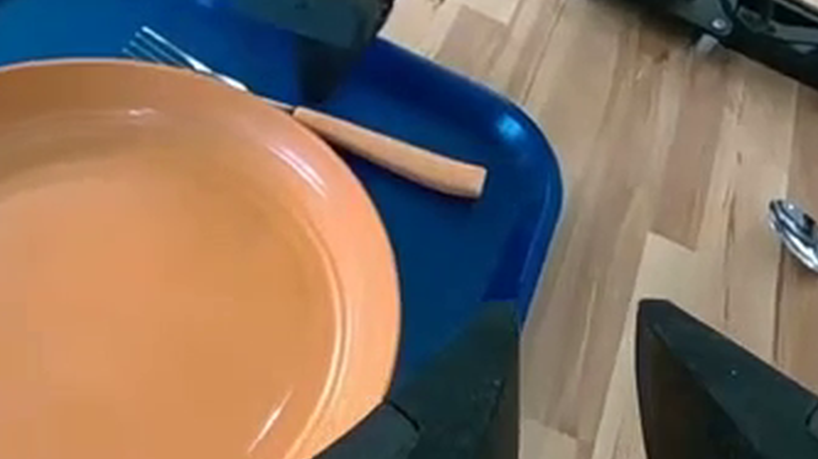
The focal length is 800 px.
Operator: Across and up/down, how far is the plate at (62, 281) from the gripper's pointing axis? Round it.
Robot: 21 cm left, 10 cm down
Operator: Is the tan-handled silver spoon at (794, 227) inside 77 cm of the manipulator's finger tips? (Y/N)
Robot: Y
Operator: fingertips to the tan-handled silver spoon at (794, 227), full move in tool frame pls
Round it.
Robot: 17 cm right, 14 cm down, 38 cm forward
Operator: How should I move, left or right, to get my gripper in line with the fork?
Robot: Left
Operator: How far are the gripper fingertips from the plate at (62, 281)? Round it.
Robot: Roughly 32 cm
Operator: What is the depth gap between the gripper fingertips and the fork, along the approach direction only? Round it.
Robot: Roughly 33 cm
